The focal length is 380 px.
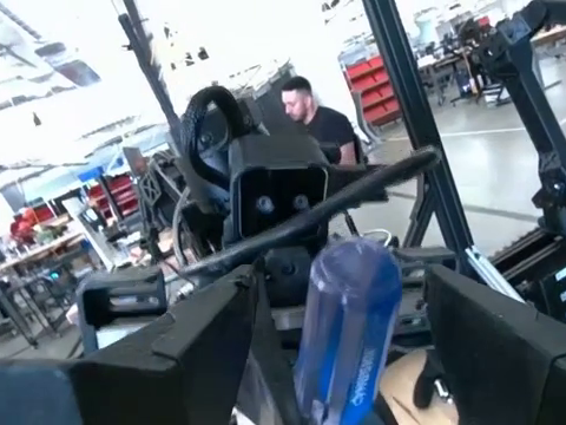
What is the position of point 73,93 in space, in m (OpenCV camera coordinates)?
(-2.448, -1.392, 4.646)

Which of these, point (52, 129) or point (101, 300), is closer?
point (101, 300)

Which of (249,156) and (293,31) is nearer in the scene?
(249,156)

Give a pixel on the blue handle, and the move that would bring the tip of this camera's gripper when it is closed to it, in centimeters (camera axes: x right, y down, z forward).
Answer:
[342, 319], offset (-0.2, 0.8, -0.9)

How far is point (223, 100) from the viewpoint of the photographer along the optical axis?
0.746ft

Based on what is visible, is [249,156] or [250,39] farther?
[250,39]

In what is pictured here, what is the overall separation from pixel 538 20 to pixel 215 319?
0.82 m

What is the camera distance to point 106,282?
0.16 meters

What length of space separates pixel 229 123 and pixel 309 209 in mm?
81

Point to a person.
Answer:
(314, 112)

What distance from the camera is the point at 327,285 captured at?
0.322 ft

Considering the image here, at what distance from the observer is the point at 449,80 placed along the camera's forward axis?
16.627 ft

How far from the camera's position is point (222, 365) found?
77 mm

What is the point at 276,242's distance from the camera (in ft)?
0.62

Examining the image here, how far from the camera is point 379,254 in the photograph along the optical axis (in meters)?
0.10

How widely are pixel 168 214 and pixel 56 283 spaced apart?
4.58 meters

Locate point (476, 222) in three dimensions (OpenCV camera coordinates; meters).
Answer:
(1.377, 0.071, 2.610)

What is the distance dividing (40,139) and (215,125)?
208.52 inches

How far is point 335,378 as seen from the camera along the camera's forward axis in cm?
10.9
